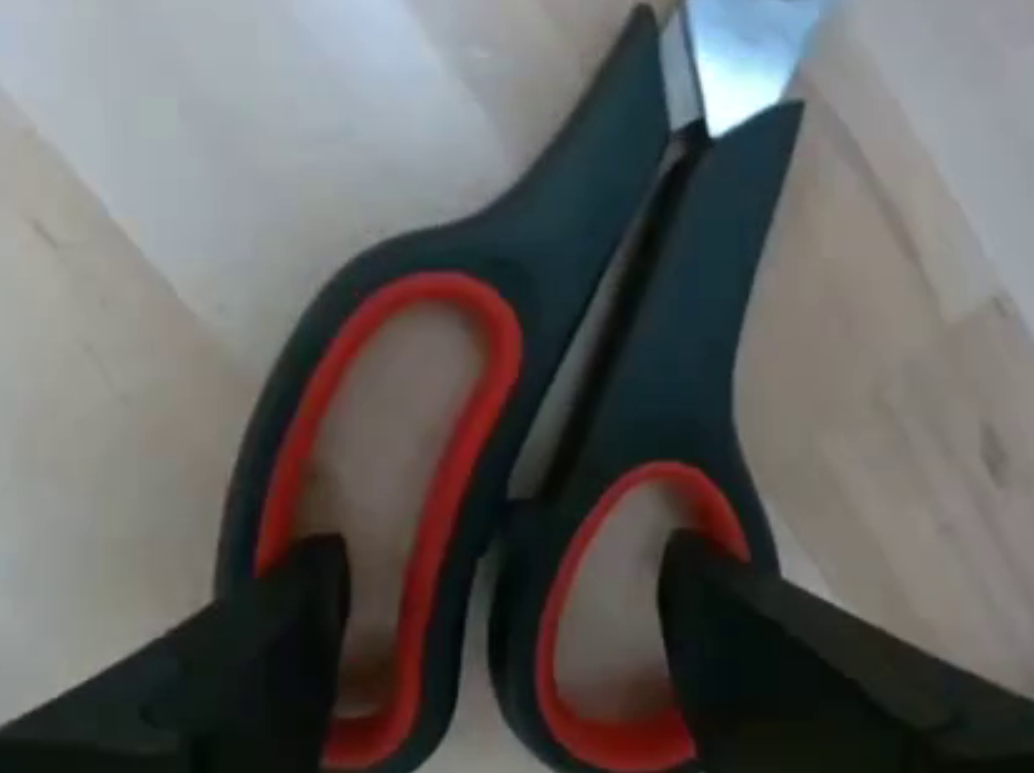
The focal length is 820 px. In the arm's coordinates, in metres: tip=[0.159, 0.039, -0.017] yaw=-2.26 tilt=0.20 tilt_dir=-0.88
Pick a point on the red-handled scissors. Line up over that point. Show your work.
Red-handled scissors: pixel (494, 554)
Spot straight below the gripper: (503, 570)
Offset right in the image ≈ -0.002 m
Offset up in the image ≈ 0.004 m
Image right, in the arm's axes = (cos(yaw), sin(yaw)) = (cos(-2.26), sin(-2.26)) = (-0.636, -0.772)
Image up, in the arm's axes = (-sin(yaw), cos(yaw)) = (0.772, -0.636)
Move = offset right * image right + offset up * image up = -0.002 * (-0.636, -0.772) + 0.004 * (0.772, -0.636) = (0.004, -0.001) m
Target = tip + move = (0.159, 0.039) + (0.004, -0.001) = (0.163, 0.038) m
Length of the move = sqrt(0.004^2 + (-0.001)^2) = 0.004 m
Lined up before moving (within 0.02 m)? 0.004 < 0.02, so yes
